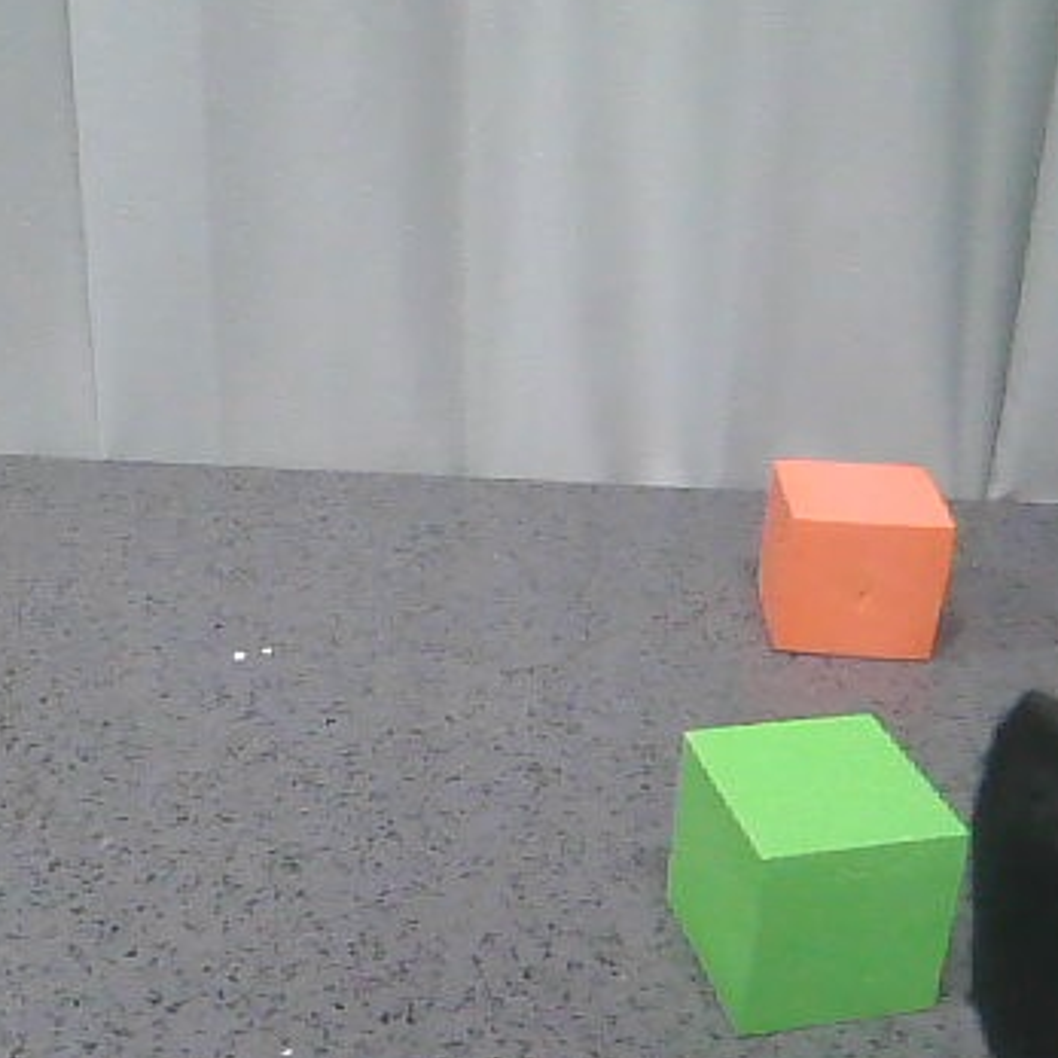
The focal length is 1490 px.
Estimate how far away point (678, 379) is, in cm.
72.9
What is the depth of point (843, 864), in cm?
39.5
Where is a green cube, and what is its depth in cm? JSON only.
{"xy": [818, 846], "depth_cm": 39.4}
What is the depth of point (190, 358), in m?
0.735
